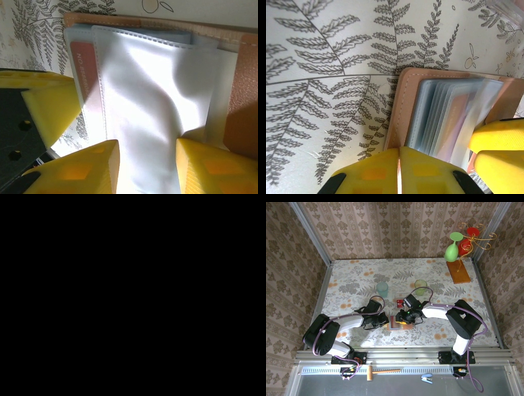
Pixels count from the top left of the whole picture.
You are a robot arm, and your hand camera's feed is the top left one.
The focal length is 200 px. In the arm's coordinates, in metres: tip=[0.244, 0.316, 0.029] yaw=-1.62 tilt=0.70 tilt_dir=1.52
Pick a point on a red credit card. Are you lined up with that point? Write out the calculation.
Red credit card: at (80, 77)
Going straight down, the gripper lands at: (157, 140)
Error right in the picture ≈ -0.046 m
Error up in the picture ≈ 0.024 m
Picture right, in the arm's axes = (cos(yaw), sin(yaw)) = (cos(-1.62), sin(-1.62)) = (-0.049, -0.999)
Picture up, in the arm's axes = (-sin(yaw), cos(yaw)) = (0.999, -0.049)
Move = error right * picture right + error up * picture up = -0.046 * (-0.049, -0.999) + 0.024 * (0.999, -0.049) = (0.026, 0.045) m
New position = tip + move = (0.244, 0.316) + (0.026, 0.045) = (0.270, 0.361) m
Distance to move = sqrt(0.026^2 + 0.045^2) = 0.052 m
Lined up (within 0.02 m)? 0.052 >= 0.02, so no
